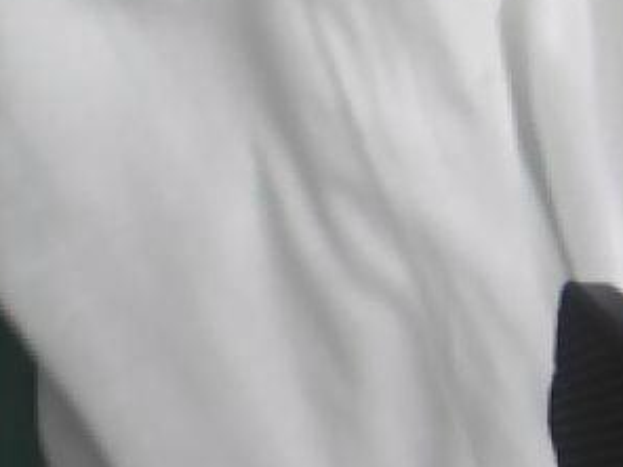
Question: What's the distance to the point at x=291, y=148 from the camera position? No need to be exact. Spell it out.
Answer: nineteen centimetres

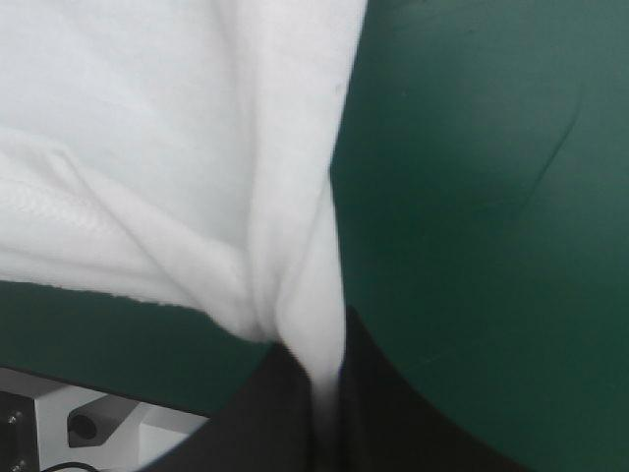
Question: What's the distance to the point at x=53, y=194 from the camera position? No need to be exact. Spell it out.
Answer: eighteen centimetres

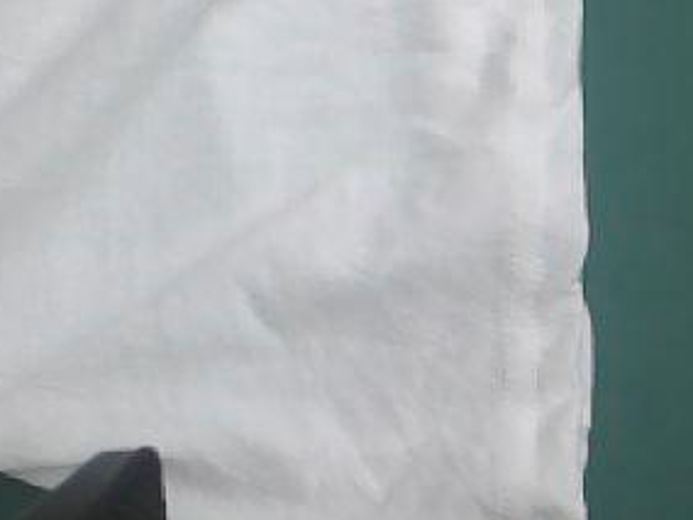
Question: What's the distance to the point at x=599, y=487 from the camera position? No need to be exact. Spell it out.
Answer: thirty centimetres

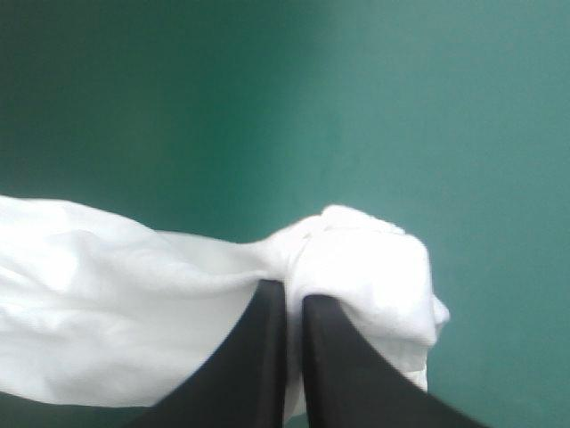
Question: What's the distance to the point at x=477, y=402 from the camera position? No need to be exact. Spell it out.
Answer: thirty-four centimetres

